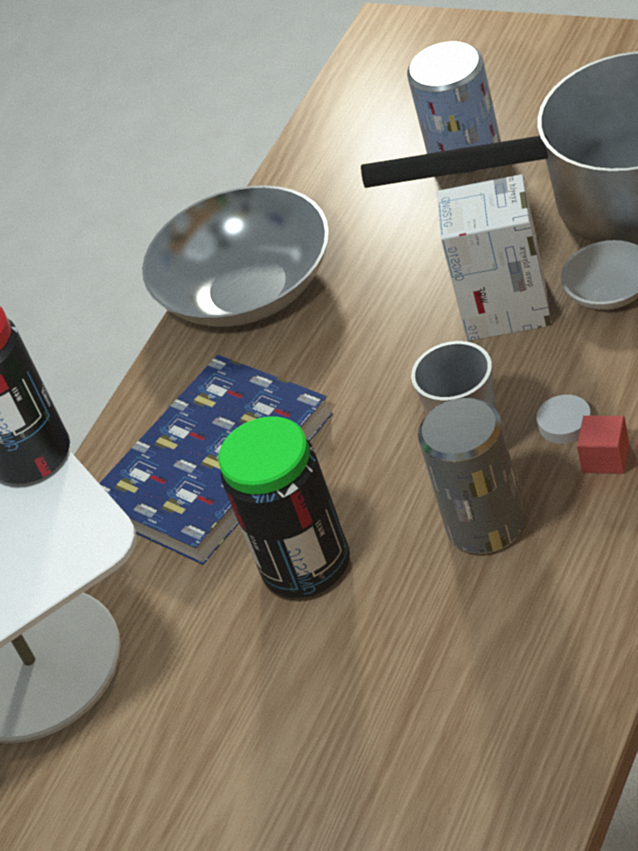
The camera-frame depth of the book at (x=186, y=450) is 1.69m.
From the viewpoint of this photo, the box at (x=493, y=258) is 1.66m away.
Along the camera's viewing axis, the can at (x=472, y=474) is 1.49m out.
